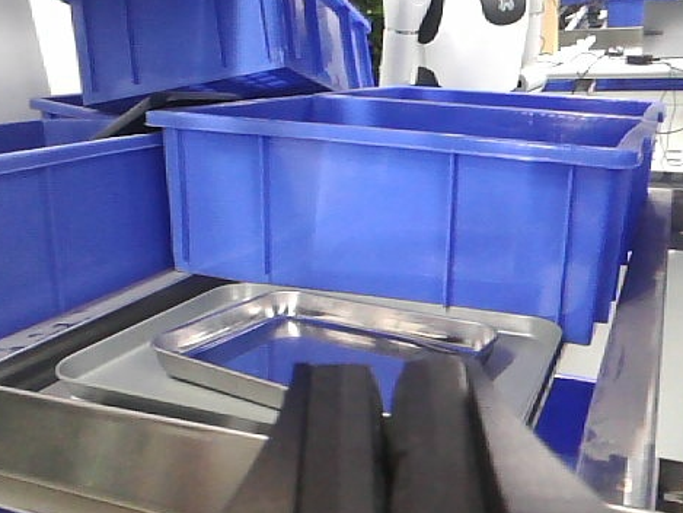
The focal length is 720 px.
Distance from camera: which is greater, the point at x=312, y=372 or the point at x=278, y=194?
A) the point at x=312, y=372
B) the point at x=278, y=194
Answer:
B
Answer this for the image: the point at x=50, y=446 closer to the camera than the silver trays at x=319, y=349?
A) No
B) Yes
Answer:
B
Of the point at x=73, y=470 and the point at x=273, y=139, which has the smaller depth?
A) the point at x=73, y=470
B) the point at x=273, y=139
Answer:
A
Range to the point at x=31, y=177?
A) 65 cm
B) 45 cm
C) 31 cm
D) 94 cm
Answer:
A
